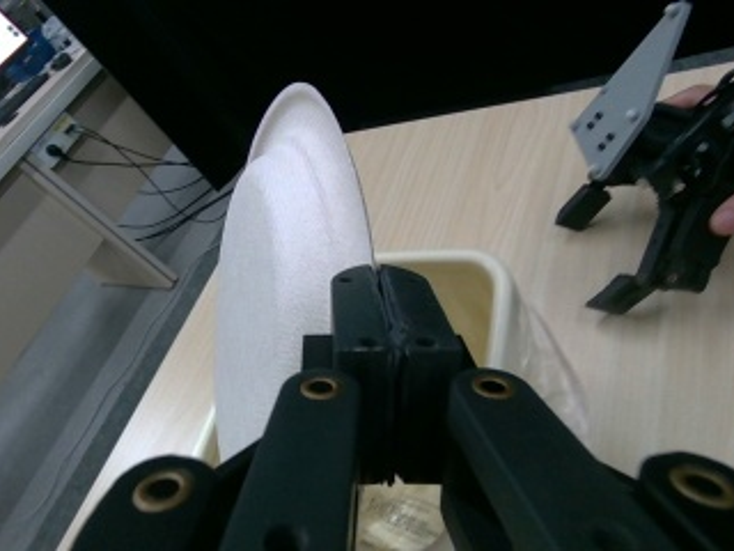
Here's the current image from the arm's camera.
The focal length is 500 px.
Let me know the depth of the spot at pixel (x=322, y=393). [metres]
Roughly 0.073 metres.
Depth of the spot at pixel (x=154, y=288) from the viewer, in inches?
Somewhere near 74.5 inches.
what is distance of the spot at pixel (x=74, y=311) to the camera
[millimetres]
The camera is 2087 millimetres from the spot at pixel (x=74, y=311).
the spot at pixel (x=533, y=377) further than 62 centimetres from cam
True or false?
False.
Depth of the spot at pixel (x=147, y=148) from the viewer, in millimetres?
The depth is 1764 millimetres.
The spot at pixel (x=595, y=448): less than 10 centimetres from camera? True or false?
False.
